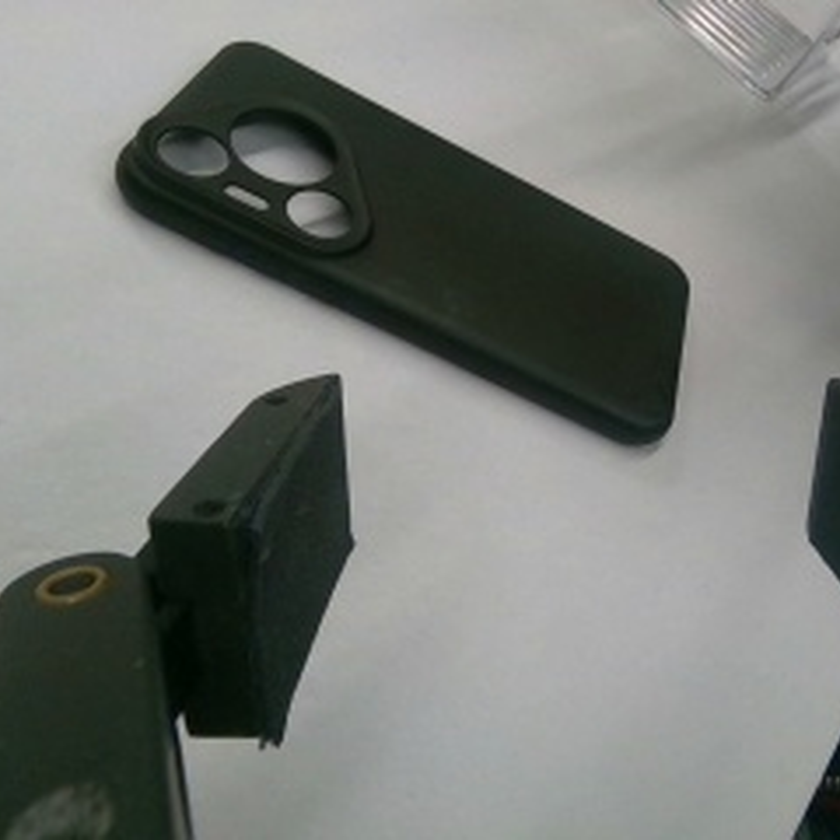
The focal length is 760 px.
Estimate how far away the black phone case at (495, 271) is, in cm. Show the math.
True span ≈ 16.0 cm
Edge pixels: (163, 111), (677, 359)
Span in the image = √((677 - 163)² + (359 - 111)²) = 571 px
Distance from the camera = focal length · true span / span in the image = 760 · 16.0 / 571 = 21.3 cm
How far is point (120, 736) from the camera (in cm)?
4.9
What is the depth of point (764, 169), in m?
0.336
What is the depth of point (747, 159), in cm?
33.4
